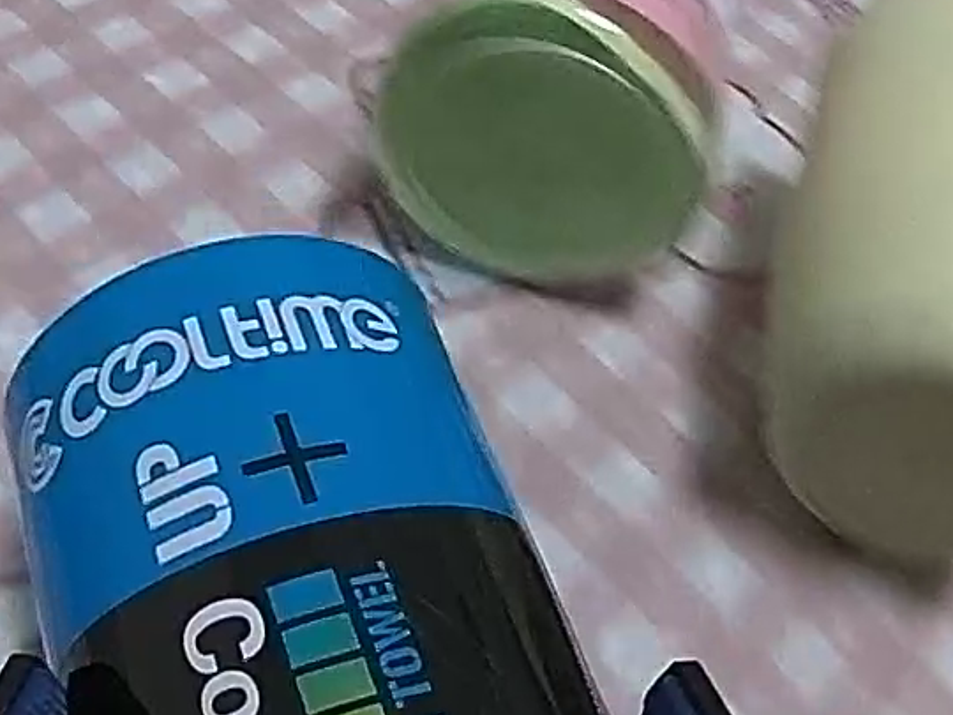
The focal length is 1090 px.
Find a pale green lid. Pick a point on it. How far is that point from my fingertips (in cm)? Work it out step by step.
Where the fingertips would meet: pixel (343, 688), depth: about 13.1 cm
Pale green lid: pixel (537, 142), depth: about 19.8 cm
Forward = object depth - fingertip depth = 19.8 - 13.1 = 6.7 cm
Right of the fingertips: about 3.6 cm
Down from the fingertips: about -8.4 cm
Straight-line distance = sqrt(forward^2 + right^2 + down^2) = sqrt(6.7^2 + 3.6^2 + (-8.4)^2) = 11.3 cm
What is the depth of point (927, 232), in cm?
16.0
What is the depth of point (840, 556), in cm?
19.6
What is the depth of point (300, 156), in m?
0.245
